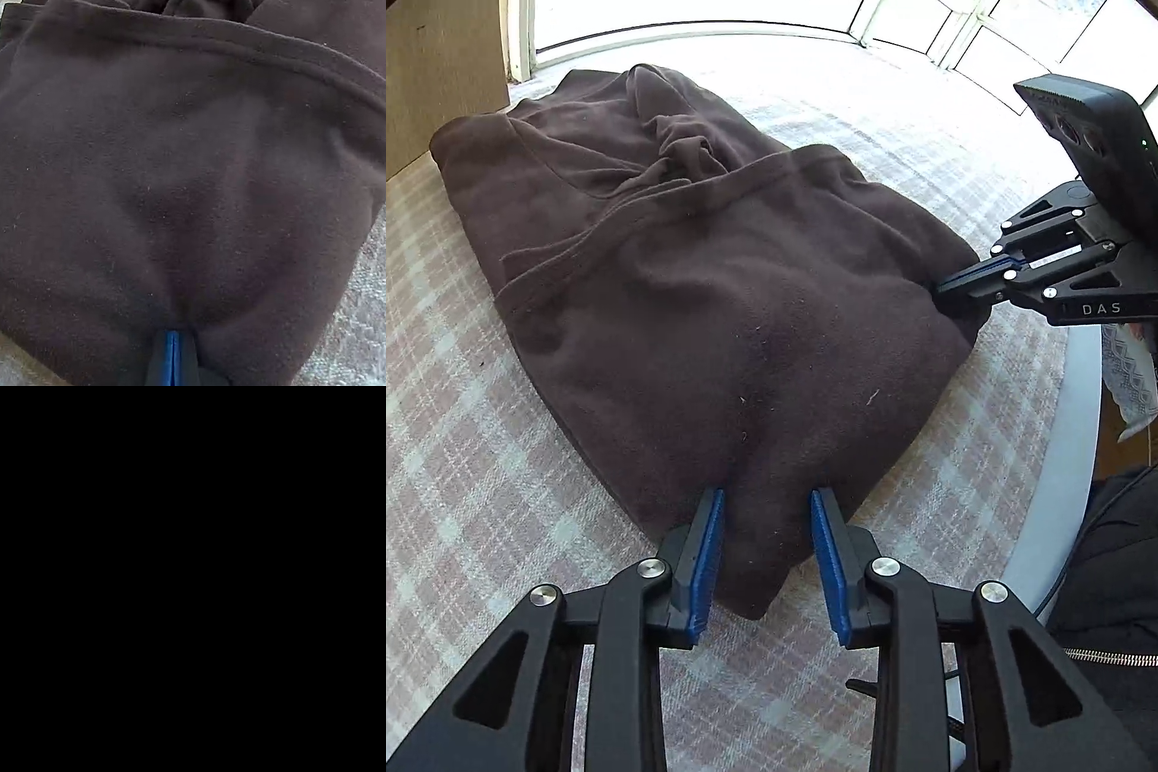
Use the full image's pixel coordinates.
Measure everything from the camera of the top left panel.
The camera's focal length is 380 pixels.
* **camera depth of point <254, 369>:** 10.4 centimeters.
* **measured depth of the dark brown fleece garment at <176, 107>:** 14.6 centimeters.
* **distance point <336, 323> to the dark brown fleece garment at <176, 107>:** 10.4 centimeters.
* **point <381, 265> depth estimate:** 13.7 centimeters.
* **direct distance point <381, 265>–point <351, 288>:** 1.6 centimeters.
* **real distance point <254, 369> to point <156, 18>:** 14.4 centimeters.
